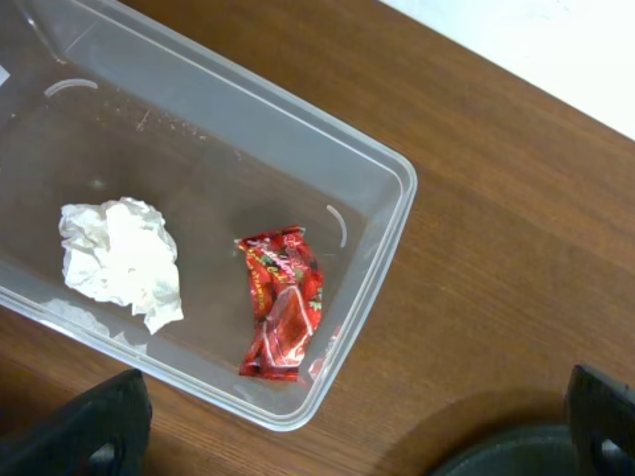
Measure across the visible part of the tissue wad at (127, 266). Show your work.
Real size ≈ 8.1 cm
Endpoints: (63, 273), (174, 262)
Size in pixels = √((174 - 63)² + (273 - 262)²) = 112 px
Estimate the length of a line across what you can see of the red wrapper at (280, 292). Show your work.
Real size ≈ 10.9 cm
Endpoints: (279, 230), (282, 380)
Size in pixels = √((282 - 279)² + (380 - 230)²) = 150 px
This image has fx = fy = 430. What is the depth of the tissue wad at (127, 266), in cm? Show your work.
Depth = focal length · real size / size in pixels = 430 · 8.1 / 112 = 31.1 cm
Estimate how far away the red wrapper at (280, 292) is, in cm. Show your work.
Depth = focal length · real size / size in pixels = 430 · 10.9 / 150 = 31.2 cm
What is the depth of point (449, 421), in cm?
34.9
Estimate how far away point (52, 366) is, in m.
0.302
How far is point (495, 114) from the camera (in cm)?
43.6
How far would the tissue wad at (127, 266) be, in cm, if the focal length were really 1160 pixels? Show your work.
Depth = focal length · real size / size in pixels = 1160 · 8.1 / 112 = 83.9 cm
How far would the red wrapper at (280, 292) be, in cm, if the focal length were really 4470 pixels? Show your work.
Depth = focal length · real size / size in pixels = 4470 · 10.9 / 150 = 324.8 cm
